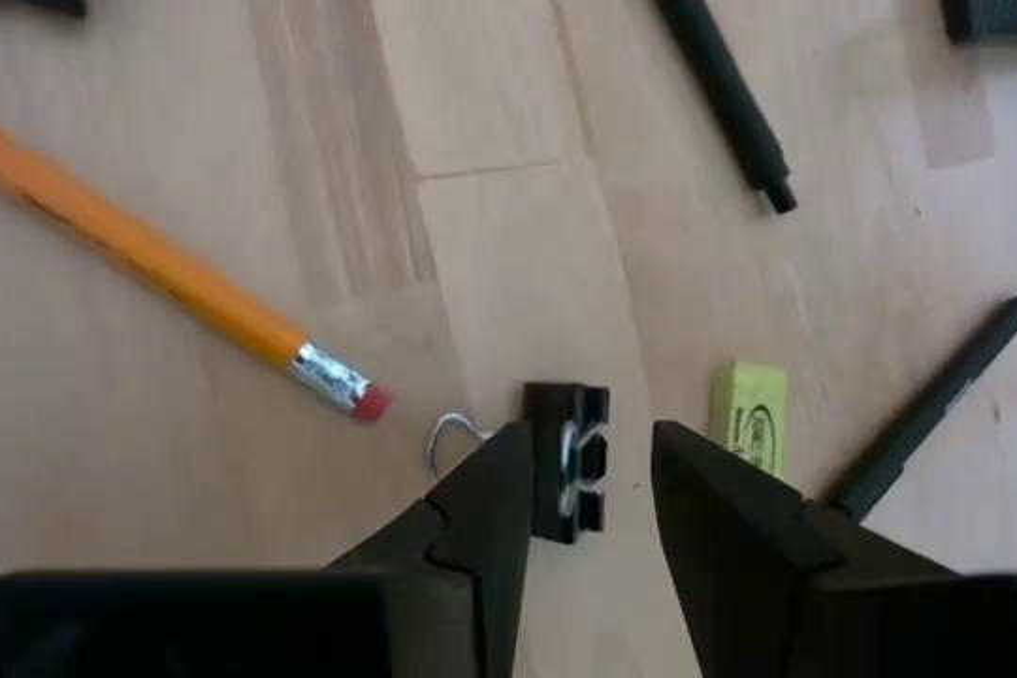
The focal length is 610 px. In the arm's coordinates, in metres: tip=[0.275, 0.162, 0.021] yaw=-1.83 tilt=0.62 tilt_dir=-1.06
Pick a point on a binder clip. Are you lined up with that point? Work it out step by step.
Binder clip: pixel (567, 452)
Spot straight below the gripper: (509, 430)
Offset right in the picture ~ 0.008 m
Offset up in the picture ~ -0.004 m
Picture right, in the arm's axes = (cos(yaw), sin(yaw)) = (cos(-1.83), sin(-1.83)) = (-0.256, -0.967)
Picture up, in the arm's axes = (-sin(yaw), cos(yaw)) = (0.967, -0.256)
Move = offset right * picture right + offset up * picture up = 0.008 * (-0.256, -0.967) + (-0.004) * (0.967, -0.256) = (-0.006, -0.007) m
Target = tip + move = (0.275, 0.162) + (-0.006, -0.007) = (0.269, 0.155) m
Length of the move = sqrt((-0.006)**2 + (-0.007)**2) = 0.009 m
Lined up (within 0.02 m)? 0.009 < 0.02, so yes
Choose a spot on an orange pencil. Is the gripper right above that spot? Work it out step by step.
Orange pencil: pixel (153, 264)
Spot straight below the gripper: (509, 430)
Offset right in the picture ~ -0.070 m
Offset up in the picture ~ 0.031 m
Picture right, in the arm's axes = (cos(yaw), sin(yaw)) = (cos(-1.83), sin(-1.83)) = (-0.256, -0.967)
Picture up, in the arm's axes = (-sin(yaw), cos(yaw)) = (0.967, -0.256)
Move = offset right * picture right + offset up * picture up = -0.070 * (-0.256, -0.967) + 0.031 * (0.967, -0.256) = (0.048, 0.060) m
Target = tip + move = (0.275, 0.162) + (0.048, 0.060) = (0.323, 0.222) m
Length of the move = sqrt(0.048**2 + 0.060**2) = 0.077 m
Lined up (within 0.02 m)? 0.077 >= 0.02, so no
